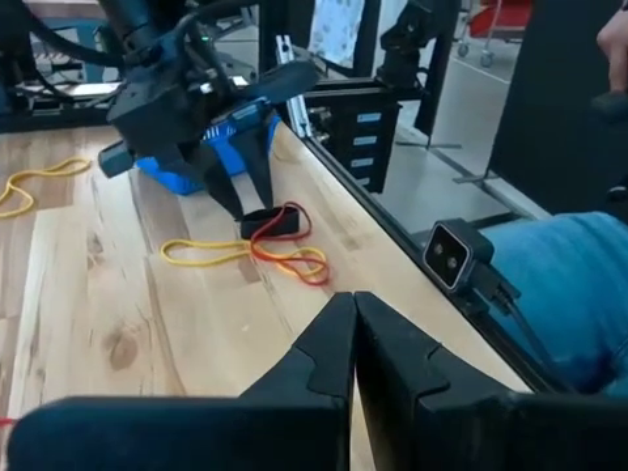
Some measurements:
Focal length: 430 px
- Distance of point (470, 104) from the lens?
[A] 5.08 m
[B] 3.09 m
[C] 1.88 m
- B
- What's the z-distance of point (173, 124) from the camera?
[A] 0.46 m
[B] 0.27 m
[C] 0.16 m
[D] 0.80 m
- B
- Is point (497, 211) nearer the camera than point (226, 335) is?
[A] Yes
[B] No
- B
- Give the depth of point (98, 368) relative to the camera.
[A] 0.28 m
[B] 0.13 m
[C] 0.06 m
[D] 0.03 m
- A
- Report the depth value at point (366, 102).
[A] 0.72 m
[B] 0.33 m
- A
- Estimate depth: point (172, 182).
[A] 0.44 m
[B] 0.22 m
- A
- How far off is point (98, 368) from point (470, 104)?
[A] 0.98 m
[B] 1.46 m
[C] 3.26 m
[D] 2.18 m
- C
